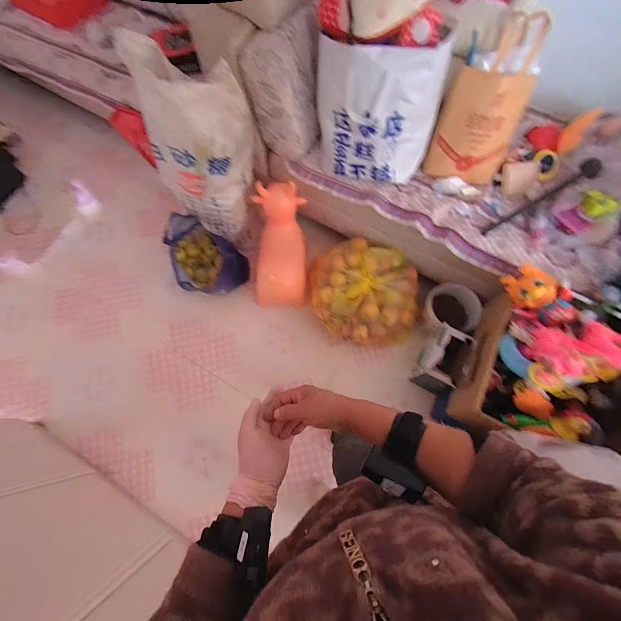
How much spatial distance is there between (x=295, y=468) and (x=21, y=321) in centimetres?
134.8

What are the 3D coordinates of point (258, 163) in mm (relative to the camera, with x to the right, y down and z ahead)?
(-224, -633, 1238)

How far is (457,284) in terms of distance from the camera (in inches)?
48.71

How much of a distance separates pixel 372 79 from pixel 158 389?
4.440ft

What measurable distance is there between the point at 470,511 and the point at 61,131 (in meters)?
2.441

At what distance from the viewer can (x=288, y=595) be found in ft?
0.728

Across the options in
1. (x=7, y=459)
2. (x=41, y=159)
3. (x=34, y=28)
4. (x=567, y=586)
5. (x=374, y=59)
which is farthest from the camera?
(x=41, y=159)

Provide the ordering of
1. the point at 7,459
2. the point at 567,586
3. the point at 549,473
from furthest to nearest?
the point at 7,459
the point at 549,473
the point at 567,586

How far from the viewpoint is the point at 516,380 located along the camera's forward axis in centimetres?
90.2

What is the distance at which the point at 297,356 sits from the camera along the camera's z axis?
133.1 centimetres

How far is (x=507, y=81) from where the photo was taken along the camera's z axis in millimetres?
875

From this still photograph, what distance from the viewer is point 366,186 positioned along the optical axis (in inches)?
44.52

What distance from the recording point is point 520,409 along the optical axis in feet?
2.966

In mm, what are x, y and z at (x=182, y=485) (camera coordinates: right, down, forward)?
(-494, 677, 1110)

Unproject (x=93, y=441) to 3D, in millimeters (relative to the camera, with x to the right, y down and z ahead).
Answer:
(-856, 516, 1134)

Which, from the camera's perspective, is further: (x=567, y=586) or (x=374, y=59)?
(x=374, y=59)

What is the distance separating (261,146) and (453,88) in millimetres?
717

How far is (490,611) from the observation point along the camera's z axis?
160mm

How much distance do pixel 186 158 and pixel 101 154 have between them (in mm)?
1103

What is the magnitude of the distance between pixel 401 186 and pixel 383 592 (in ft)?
3.931

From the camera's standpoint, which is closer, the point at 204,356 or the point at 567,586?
the point at 567,586

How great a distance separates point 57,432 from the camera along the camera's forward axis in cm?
113.4

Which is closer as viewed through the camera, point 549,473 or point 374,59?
point 549,473
